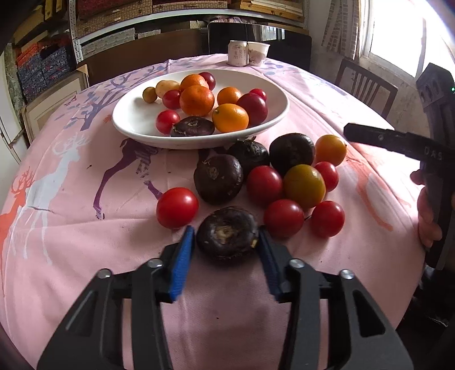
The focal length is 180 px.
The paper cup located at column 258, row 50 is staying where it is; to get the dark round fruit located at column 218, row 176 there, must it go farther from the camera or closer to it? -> farther
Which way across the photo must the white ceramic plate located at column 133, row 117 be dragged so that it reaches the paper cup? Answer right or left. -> right
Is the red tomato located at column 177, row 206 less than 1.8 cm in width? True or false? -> False.
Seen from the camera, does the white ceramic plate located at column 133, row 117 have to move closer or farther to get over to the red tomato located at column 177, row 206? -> closer
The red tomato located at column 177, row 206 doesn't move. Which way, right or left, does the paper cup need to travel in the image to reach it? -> left
